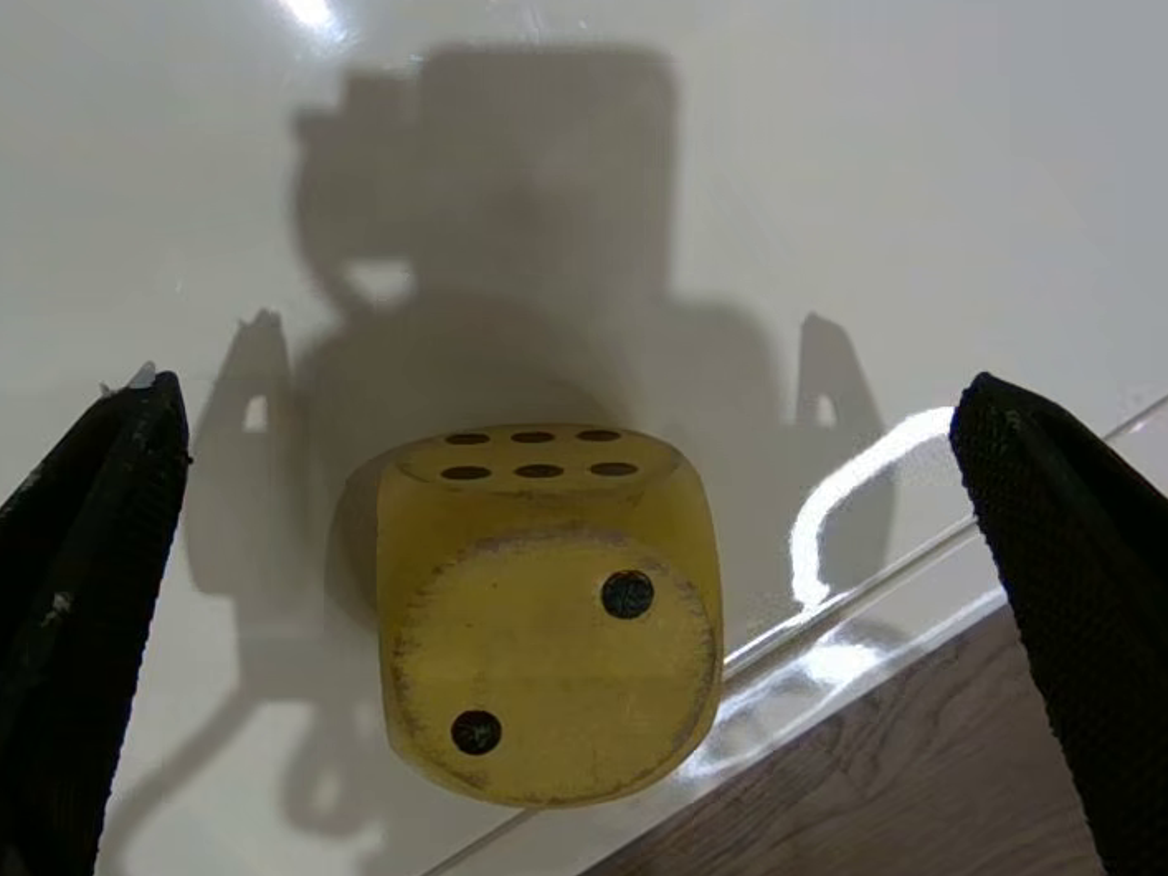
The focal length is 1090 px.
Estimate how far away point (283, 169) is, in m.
0.181
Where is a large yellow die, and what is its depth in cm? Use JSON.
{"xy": [552, 614], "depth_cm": 15.2}
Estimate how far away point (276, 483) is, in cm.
19.6
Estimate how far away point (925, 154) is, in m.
0.179
